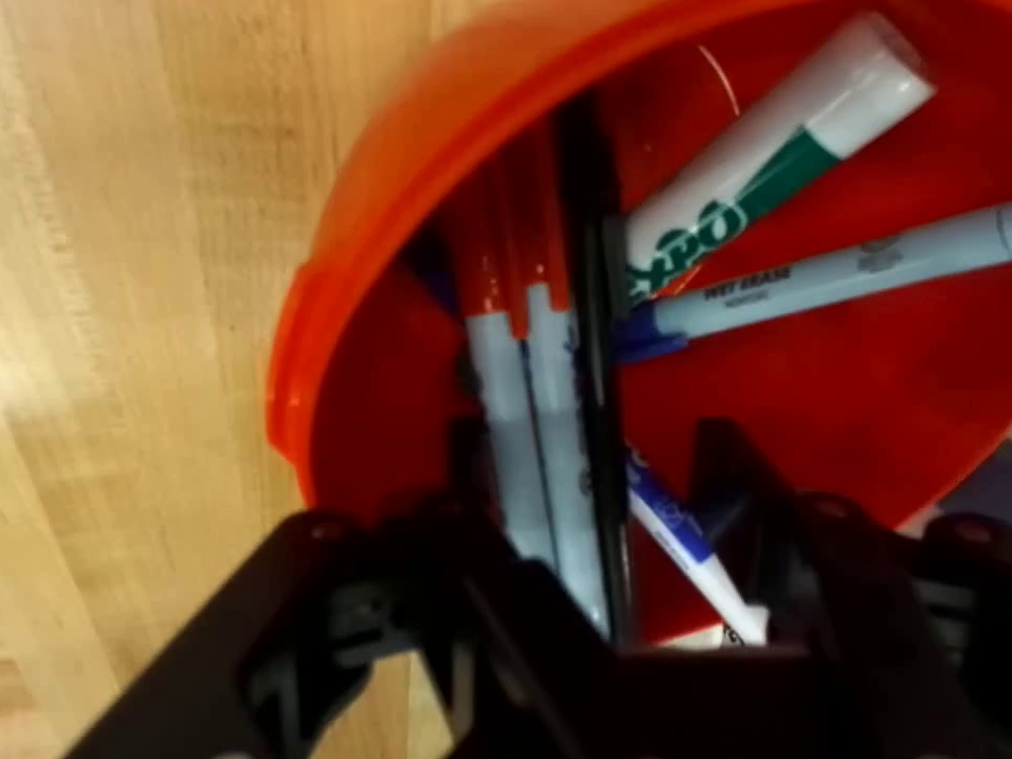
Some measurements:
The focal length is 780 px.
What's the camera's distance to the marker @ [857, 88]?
11.2 centimetres
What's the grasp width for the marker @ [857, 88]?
1.5 centimetres
